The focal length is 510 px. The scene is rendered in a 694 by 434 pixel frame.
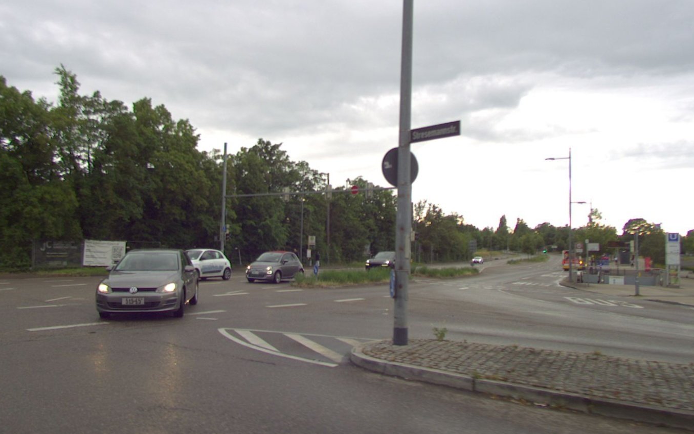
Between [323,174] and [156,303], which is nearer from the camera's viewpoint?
[156,303]

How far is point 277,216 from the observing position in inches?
2037

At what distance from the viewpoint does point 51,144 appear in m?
28.6

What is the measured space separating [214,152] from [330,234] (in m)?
27.5

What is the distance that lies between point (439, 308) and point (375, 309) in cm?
202

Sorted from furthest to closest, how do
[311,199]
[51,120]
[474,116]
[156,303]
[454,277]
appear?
[311,199], [454,277], [51,120], [156,303], [474,116]

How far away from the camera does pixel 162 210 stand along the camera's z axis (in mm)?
39554

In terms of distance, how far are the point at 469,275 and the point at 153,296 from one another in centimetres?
3625

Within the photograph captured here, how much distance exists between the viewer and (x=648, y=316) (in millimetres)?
15703

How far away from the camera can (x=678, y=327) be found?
12.6 metres

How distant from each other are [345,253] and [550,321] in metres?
58.7

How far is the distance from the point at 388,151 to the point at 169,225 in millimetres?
35699

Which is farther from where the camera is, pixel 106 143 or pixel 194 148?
pixel 194 148

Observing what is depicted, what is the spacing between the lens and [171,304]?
10.4 m

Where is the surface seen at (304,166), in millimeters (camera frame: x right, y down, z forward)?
(-5443, -6229, 64431)

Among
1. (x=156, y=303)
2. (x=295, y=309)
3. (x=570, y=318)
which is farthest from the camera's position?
(x=570, y=318)

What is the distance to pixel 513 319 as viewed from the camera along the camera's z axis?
12316 millimetres

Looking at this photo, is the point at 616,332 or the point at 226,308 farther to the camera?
the point at 226,308

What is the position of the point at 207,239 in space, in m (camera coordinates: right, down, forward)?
(-11.89, 1.86, 42.49)

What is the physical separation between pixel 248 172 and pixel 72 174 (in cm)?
2621

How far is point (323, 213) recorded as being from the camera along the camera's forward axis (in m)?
65.9

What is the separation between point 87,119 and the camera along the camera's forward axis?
31164 millimetres

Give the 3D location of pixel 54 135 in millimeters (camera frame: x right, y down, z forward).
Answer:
(-20901, -5665, 34902)
